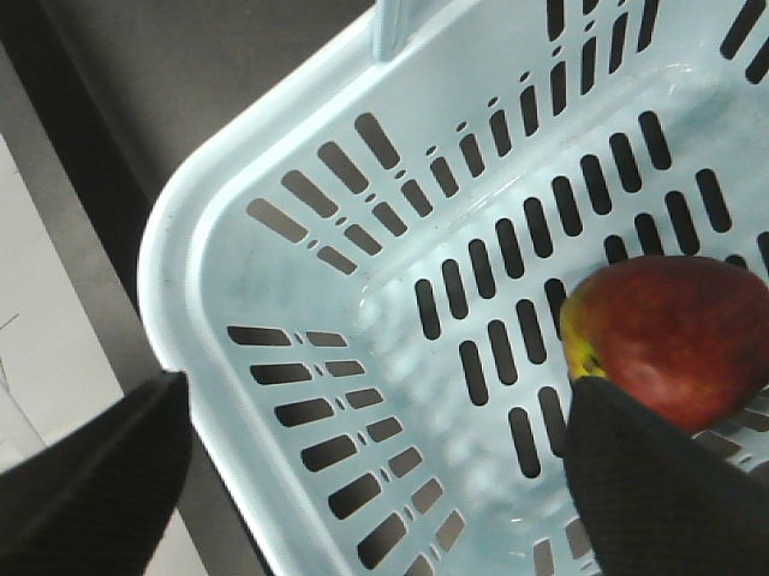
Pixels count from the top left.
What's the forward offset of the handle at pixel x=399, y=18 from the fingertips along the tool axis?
8cm
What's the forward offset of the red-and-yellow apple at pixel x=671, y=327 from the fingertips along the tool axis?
10cm
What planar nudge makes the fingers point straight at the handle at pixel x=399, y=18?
right 0cm; up 8cm
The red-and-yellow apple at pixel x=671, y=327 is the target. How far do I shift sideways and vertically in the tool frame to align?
right 11cm; down 3cm
